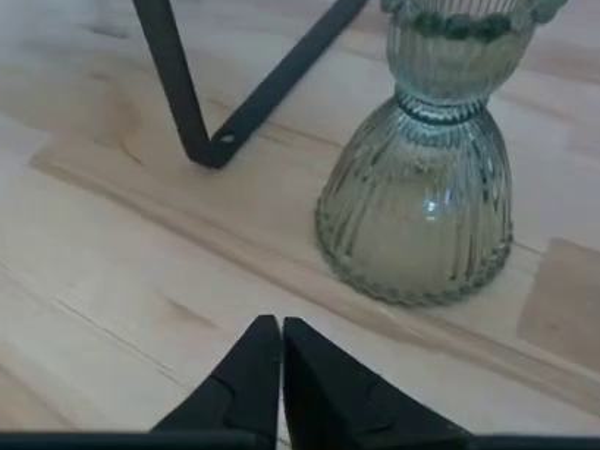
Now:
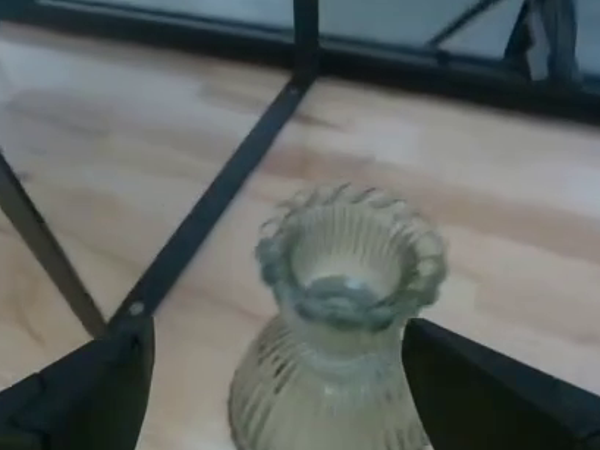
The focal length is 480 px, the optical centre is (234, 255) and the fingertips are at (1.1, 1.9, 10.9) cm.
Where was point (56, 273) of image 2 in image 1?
[171, 79]
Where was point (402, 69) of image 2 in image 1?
out of view
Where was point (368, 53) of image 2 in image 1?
out of view
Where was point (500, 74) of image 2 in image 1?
out of view
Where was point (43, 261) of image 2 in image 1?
[160, 66]
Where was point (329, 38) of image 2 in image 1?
out of view
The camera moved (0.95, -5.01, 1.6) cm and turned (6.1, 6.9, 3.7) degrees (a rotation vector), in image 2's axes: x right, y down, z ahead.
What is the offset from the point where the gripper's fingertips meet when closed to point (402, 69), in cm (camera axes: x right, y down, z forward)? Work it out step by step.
Match in image 1: out of view, so can't triangulate
Depth ≈ 27.9 cm
Right of the camera = (x - centre x) × depth / focal length = (402 - 234) × 27.9 / 480 = 9.8 cm
Down from the camera = (y - centre y) × depth / focal length = (69 - 255) × 27.9 / 480 = -10.8 cm
From the fingertips = (right, down, depth) - fingertips = (9.8, -10.8, 27.9) - (1.1, 1.9, 10.9) = (8.7, -12.7, 17.0) cm
Would closing now pinch that exact spot? no
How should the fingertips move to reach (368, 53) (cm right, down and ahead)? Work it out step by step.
Match in image 1: out of view, so can't triangulate
Depth ≈ 28.4 cm
Right of the camera = (x - centre x) × depth / focal length = (368 - 234) × 28.4 / 480 = 7.9 cm
Down from the camera = (y - centre y) × depth / focal length = (53 - 255) × 28.4 / 480 = -12.0 cm
From the fingertips = (right, down, depth) - fingertips = (7.9, -12.0, 28.4) - (1.1, 1.9, 10.9) = (6.8, -13.9, 17.5) cm
Would closing now pinch that exact spot? no
